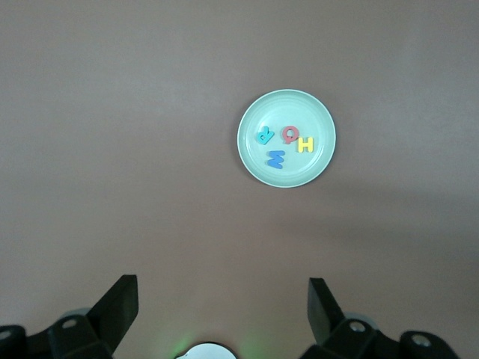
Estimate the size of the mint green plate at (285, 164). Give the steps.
Actual span ≈ 20.0 cm
Opposite edges: (286, 89), (286, 187)
Span in pixels = 187 - 89 = 98 px
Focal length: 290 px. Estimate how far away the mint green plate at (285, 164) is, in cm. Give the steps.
Depth = focal length * actual span / span in pixels = 290 * 20.0 / 98 = 59.2 cm
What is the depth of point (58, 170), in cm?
66.5
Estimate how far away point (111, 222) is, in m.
0.679
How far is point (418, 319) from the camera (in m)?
0.670
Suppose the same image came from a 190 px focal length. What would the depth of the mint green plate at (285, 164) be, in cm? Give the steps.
Depth = focal length * actual span / span in pixels = 190 * 20.0 / 98 = 38.8 cm
